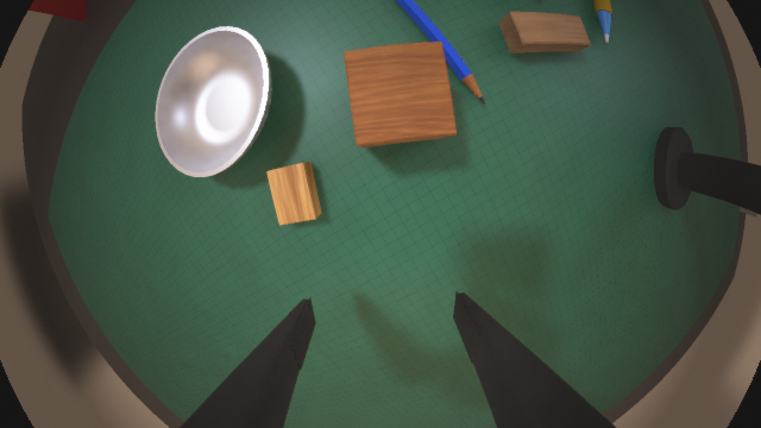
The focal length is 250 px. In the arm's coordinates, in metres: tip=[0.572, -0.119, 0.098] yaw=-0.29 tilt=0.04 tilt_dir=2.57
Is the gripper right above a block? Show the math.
Block: at (294, 193)
Going straight down, the gripper lands at: (385, 270)
Error right in the picture ≈ -0.053 m
Error up in the picture ≈ 0.059 m
Picture right, in the arm's axes = (cos(yaw), sin(yaw)) = (cos(-0.29), sin(-0.29)) = (0.958, -0.286)
Picture up, in the arm's axes = (-sin(yaw), cos(yaw)) = (0.286, 0.958)
Move = error right × picture right + error up × picture up = -0.053 × (0.958, -0.286) + 0.059 × (0.286, 0.958) = (-0.034, 0.072) m
Target = tip + move = (0.572, -0.119) + (-0.034, 0.072) = (0.538, -0.047) m
Length of the move = √((-0.034)² + 0.072²) = 0.080 m
Lined up (within 0.02 m)? 0.080 ≥ 0.02, so no
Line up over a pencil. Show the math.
Pencil: at (450, 51)
Going straight down, the gripper lands at: (385, 270)
Error right in the picture ≈ 0.045 m
Error up in the picture ≈ 0.144 m
Picture right, in the arm's axes = (cos(yaw), sin(yaw)) = (cos(-0.29), sin(-0.29)) = (0.958, -0.286)
Picture up, in the arm's axes = (-sin(yaw), cos(yaw)) = (0.286, 0.958)
Move = error right × picture right + error up × picture up = 0.045 × (0.958, -0.286) + 0.144 × (0.286, 0.958) = (0.084, 0.125) m
Target = tip + move = (0.572, -0.119) + (0.084, 0.125) = (0.656, 0.006) m
Length of the move = √(0.084² + 0.125²) = 0.151 m
Lined up to begin with (within 0.02 m)? 0.151 ≥ 0.02, so no
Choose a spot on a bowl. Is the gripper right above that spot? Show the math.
Bowl: at (213, 101)
Going straight down, the gripper lands at: (385, 270)
Error right in the picture ≈ -0.120 m
Error up in the picture ≈ 0.129 m
Picture right, in the arm's axes = (cos(yaw), sin(yaw)) = (cos(-0.29), sin(-0.29)) = (0.958, -0.286)
Picture up, in the arm's axes = (-sin(yaw), cos(yaw)) = (0.286, 0.958)
Move = error right × picture right + error up × picture up = -0.120 × (0.958, -0.286) + 0.129 × (0.286, 0.958) = (-0.078, 0.158) m
Target = tip + move = (0.572, -0.119) + (-0.078, 0.158) = (0.494, 0.039) m
Length of the move = √((-0.078)² + 0.158²) = 0.176 m
Lined up (within 0.02 m)? 0.176 ≥ 0.02, so no
